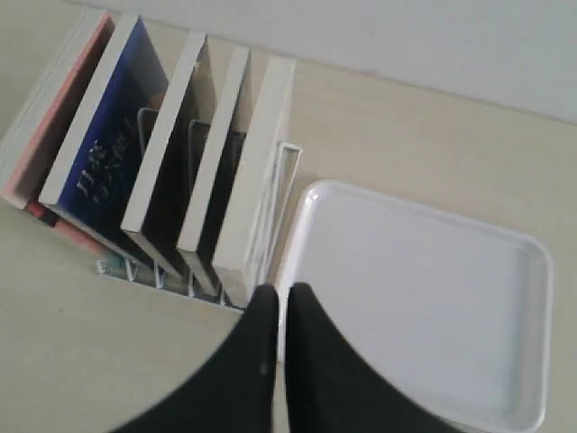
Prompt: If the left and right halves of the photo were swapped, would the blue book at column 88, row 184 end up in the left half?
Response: No.

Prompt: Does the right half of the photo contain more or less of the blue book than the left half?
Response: Less.

